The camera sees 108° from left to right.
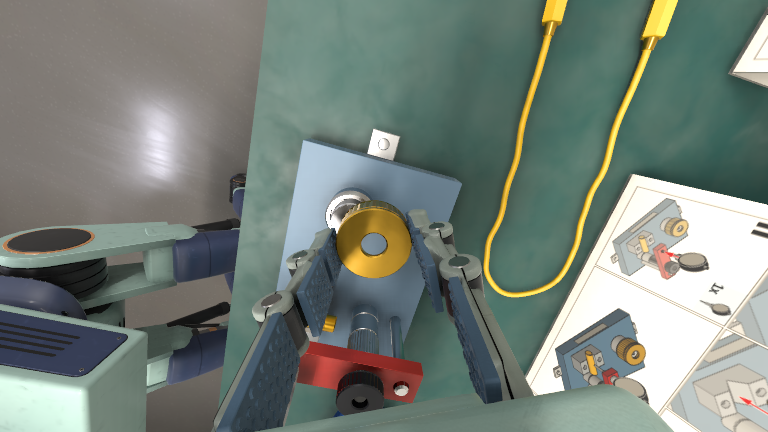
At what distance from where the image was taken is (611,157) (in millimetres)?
250

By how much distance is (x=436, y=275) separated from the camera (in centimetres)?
11.6

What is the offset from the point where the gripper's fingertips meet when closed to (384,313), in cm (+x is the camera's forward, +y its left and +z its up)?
(10.2, -0.7, -7.4)

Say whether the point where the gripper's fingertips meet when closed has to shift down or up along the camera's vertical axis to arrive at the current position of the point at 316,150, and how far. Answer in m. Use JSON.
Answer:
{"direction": "up", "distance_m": 0.072}

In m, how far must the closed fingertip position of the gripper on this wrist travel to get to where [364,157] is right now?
0.086

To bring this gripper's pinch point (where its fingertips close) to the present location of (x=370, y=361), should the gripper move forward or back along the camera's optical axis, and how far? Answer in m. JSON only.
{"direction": "forward", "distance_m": 0.033}

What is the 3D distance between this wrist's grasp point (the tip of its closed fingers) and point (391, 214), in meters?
0.024

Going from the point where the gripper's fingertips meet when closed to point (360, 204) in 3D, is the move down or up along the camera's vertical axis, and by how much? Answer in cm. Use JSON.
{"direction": "up", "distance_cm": 2.8}

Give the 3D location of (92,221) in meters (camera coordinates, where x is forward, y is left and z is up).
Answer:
(1.084, 1.124, -0.021)

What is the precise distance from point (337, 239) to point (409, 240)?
45 mm

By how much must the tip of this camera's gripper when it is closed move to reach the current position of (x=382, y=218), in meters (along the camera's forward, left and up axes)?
(0.001, -0.005, 0.019)

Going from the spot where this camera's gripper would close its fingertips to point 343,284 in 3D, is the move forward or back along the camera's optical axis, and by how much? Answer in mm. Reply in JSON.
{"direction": "forward", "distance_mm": 90}

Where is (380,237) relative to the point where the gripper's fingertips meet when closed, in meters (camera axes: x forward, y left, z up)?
(0.076, -0.003, 0.002)

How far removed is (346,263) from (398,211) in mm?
48

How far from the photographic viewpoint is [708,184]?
0.854ft

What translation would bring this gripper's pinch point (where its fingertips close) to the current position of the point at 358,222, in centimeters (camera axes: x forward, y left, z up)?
(0.2, 0.9, 1.6)

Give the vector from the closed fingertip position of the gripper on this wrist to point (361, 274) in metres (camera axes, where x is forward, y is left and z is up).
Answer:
(0.013, 0.008, -0.018)

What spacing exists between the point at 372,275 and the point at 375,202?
4.8cm

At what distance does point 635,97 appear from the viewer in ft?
0.769

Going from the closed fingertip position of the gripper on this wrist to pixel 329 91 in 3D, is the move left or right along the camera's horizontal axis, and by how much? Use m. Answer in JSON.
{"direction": "left", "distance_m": 0.038}
